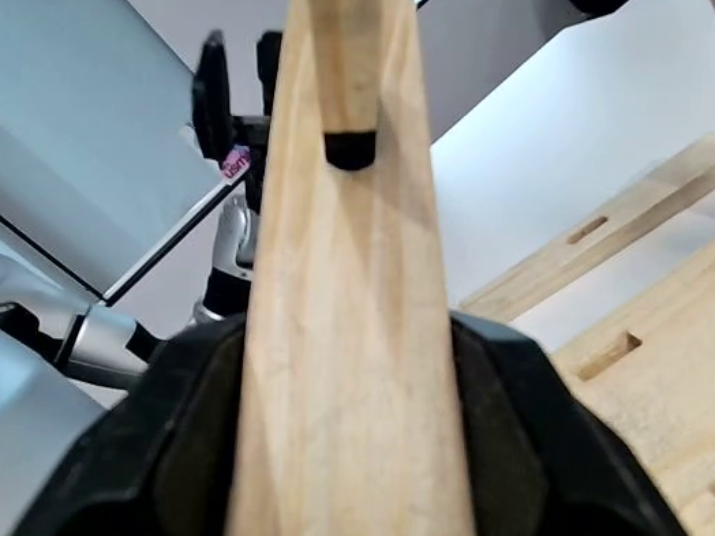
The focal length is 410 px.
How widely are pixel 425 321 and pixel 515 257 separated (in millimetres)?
327

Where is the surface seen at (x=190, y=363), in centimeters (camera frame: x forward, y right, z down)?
(6.6, -2.8, 1.6)

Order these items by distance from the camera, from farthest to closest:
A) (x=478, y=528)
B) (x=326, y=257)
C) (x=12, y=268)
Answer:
(x=12, y=268), (x=326, y=257), (x=478, y=528)

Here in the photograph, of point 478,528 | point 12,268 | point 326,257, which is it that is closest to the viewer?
point 478,528

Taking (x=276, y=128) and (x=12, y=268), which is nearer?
(x=276, y=128)

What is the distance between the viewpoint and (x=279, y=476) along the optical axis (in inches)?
2.60

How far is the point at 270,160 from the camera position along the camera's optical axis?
0.101m

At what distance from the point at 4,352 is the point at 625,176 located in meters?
0.470

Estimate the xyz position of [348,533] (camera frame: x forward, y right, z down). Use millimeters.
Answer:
(62, -1, 42)

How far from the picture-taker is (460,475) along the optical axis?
0.068 meters

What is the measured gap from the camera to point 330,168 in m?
0.099

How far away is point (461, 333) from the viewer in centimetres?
7.9

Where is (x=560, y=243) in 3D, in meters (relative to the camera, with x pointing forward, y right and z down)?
(0.329, 0.154, -0.018)

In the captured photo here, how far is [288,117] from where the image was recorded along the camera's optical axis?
10.6cm

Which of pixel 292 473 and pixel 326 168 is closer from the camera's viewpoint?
pixel 292 473

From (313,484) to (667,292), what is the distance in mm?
243

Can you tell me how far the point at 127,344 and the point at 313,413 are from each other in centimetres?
35.3

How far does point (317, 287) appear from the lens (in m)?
0.084

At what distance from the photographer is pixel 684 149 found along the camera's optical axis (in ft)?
1.045

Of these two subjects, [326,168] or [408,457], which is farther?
[326,168]

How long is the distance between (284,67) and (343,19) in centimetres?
4.9

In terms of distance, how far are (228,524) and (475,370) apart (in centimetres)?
4.9

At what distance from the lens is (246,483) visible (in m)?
0.066
